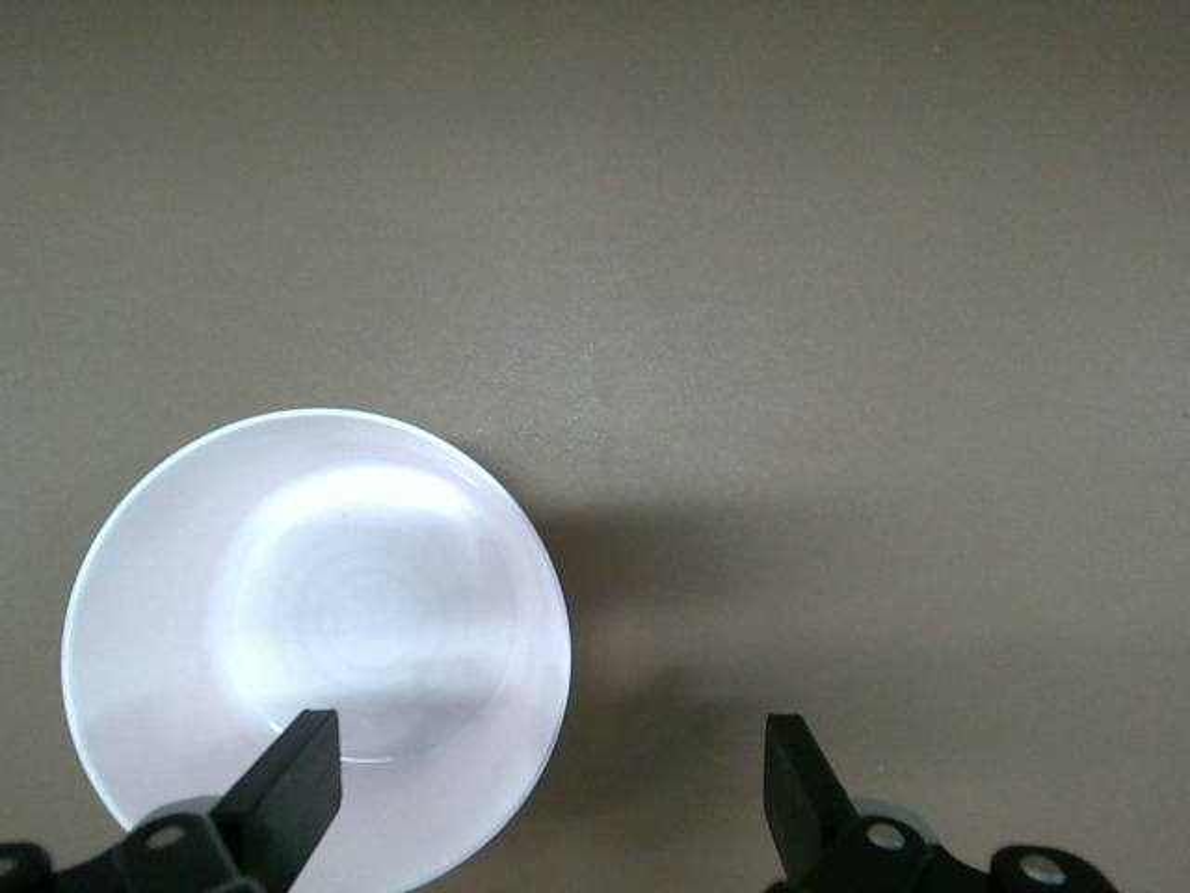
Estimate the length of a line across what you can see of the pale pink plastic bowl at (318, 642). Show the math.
Actual size ≈ 12.2 cm
Opposite edges: (84, 560), (556, 732)
Size in the image = √((556 − 84)² + (732 − 560)²) = 502 px
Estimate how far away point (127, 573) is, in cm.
18.1
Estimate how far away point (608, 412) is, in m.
0.221
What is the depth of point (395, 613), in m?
0.215
